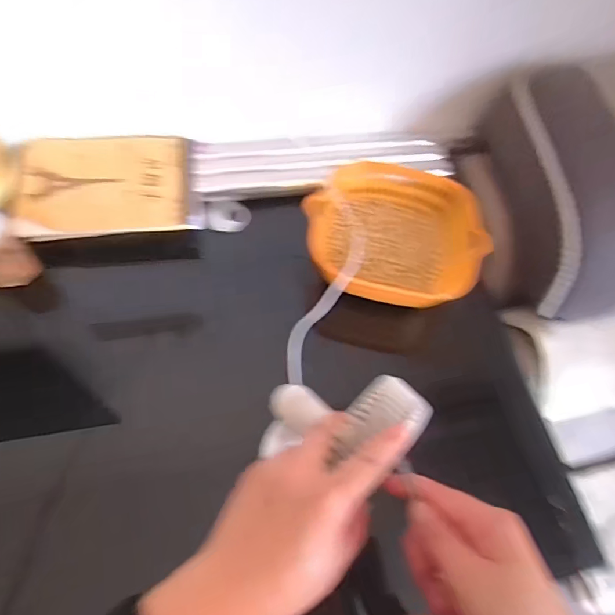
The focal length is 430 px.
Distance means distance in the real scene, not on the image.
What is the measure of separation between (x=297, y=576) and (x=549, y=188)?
0.519 metres

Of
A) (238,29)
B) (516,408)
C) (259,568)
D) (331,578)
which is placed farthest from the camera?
(238,29)

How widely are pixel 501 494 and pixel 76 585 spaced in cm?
52.7

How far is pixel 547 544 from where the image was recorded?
482 mm

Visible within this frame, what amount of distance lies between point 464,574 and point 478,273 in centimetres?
35.2

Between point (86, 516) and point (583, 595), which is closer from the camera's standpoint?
point (86, 516)

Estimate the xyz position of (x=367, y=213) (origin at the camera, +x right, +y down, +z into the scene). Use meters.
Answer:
(0.082, -0.129, 0.597)

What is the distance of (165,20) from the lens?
33.14 inches

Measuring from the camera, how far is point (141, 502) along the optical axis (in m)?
0.611

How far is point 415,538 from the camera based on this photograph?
0.887ft

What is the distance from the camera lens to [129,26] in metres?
0.812

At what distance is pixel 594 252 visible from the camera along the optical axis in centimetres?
59.0

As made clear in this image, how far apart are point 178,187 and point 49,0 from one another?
39.3 cm

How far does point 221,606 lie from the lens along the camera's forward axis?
0.209 m

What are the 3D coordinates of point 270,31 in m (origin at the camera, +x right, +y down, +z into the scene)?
(-0.077, -0.572, 0.900)

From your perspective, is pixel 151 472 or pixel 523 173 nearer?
pixel 523 173

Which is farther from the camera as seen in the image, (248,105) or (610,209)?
(248,105)

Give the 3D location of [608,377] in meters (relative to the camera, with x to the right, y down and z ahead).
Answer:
(0.444, 0.104, 0.642)

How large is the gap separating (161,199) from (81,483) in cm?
38.9

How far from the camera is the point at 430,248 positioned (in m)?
0.585

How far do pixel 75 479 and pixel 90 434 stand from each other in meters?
0.058

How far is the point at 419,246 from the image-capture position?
1.968 ft

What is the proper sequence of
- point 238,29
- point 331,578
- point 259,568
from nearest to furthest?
point 259,568 < point 331,578 < point 238,29
